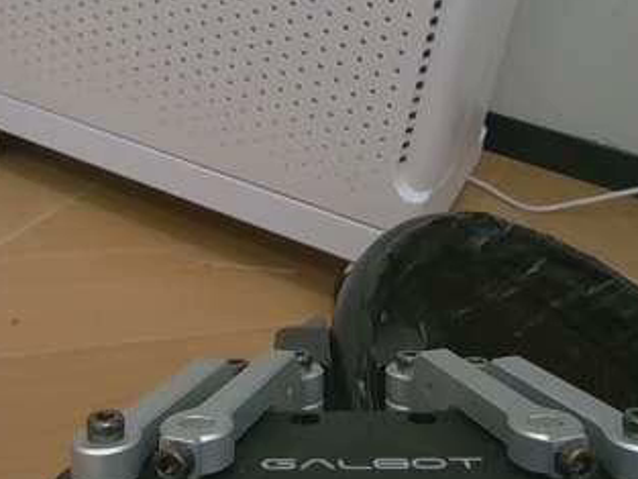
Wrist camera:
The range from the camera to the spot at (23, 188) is 0.884 meters.
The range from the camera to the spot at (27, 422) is 0.608 meters.
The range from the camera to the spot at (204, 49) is 0.723 meters.
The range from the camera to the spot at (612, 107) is 1.093 meters.
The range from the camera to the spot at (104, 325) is 0.716 meters.
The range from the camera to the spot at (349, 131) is 0.701 meters.
